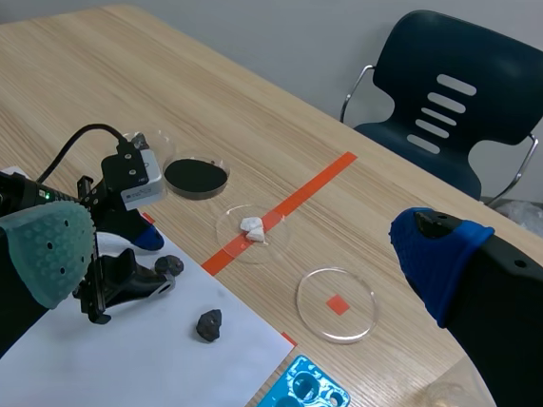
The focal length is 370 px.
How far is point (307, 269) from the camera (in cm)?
43.6
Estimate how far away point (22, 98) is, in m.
0.56
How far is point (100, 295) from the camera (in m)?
0.30
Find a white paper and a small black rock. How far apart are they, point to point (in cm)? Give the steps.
White paper: at (133, 377), depth ≈ 32.4 cm
Small black rock: at (207, 328), depth ≈ 35.0 cm
Offset across the image ≈ 7.1 cm
Depth offset = 35.0 - 32.4 = 2.6 cm
Distance = √(offset across the image² + depth offset²) = √(7.1² + 2.6²) = 7.6 cm
